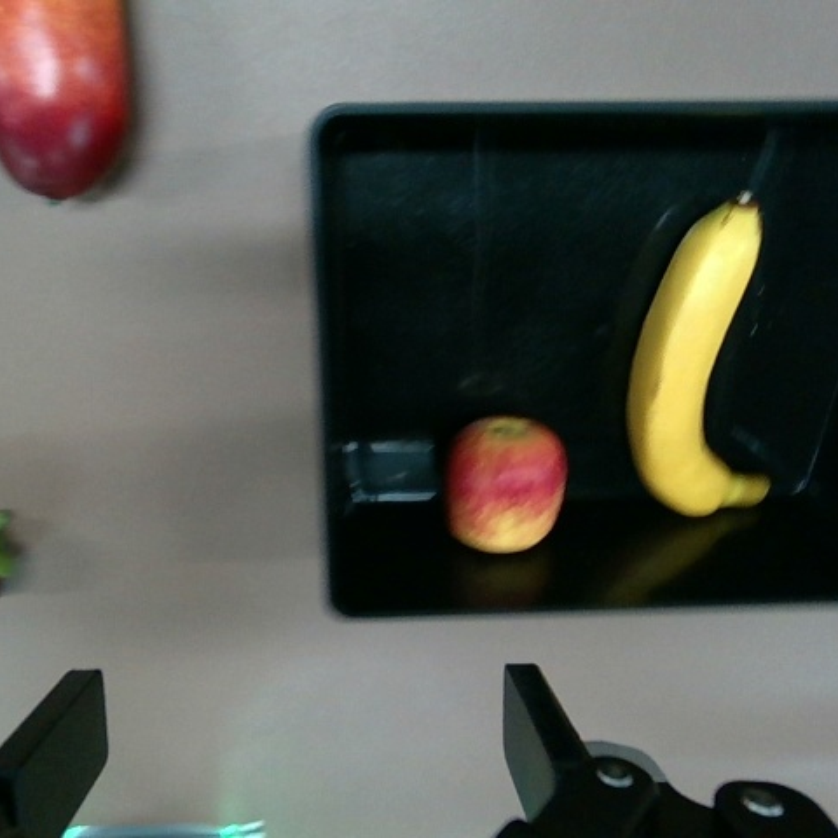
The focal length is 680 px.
With respect to the fingers, the apple seen at <507, 463> is located on the right.
Measured at the fingertips, my distance to the banana seen at <685, 475> is 309 mm.
From the hand's current position, the box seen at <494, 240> is to the right.
The gripper's remaining advance to be level with the box is 214 mm.
In my own camera frame, to point at the apple seen at <507, 463> I have to go up.
